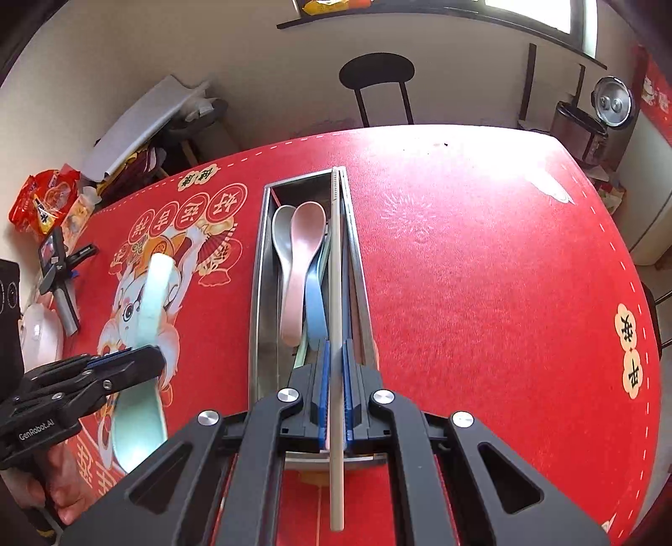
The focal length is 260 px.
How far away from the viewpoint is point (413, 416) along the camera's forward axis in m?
0.070

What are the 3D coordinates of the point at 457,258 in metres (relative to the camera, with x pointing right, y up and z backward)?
(0.124, 0.022, -0.238)

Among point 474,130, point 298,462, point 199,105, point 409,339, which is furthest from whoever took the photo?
point 199,105

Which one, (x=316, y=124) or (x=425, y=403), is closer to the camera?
(x=425, y=403)

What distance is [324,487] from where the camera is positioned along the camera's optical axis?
16.2cm

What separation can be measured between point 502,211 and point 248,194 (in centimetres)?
34.3

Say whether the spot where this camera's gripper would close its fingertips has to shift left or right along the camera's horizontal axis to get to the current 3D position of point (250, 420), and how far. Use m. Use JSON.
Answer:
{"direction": "left", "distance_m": 0.027}

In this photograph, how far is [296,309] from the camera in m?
0.219

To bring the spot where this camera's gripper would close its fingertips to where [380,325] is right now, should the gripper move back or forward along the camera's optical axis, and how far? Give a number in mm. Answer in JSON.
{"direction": "forward", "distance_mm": 94}

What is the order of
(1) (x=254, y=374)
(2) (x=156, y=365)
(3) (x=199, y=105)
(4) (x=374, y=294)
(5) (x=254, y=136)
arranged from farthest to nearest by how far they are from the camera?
1. (5) (x=254, y=136)
2. (3) (x=199, y=105)
3. (4) (x=374, y=294)
4. (1) (x=254, y=374)
5. (2) (x=156, y=365)

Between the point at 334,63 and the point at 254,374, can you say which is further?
the point at 334,63

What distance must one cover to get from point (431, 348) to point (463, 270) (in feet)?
0.277

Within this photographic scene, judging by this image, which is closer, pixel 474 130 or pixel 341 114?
pixel 474 130

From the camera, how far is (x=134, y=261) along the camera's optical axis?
1.154 ft

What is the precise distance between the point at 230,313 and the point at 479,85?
4.143ft

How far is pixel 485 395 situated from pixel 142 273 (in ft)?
1.554

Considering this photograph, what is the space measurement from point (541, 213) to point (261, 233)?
13.22 inches

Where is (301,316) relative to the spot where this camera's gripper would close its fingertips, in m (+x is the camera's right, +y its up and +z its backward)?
(-0.029, 0.005, -0.089)

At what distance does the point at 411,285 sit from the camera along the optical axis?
0.772 feet

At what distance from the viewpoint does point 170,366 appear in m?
0.243

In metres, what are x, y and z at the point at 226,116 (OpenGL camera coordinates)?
(-0.501, 0.756, -0.953)

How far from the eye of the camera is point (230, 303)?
26.7 centimetres

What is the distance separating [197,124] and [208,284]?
839 millimetres

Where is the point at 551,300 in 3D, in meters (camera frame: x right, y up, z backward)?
(0.220, -0.021, -0.193)

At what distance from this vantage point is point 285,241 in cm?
26.9

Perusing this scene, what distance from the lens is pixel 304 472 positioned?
0.172 m

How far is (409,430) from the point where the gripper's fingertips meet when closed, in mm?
69
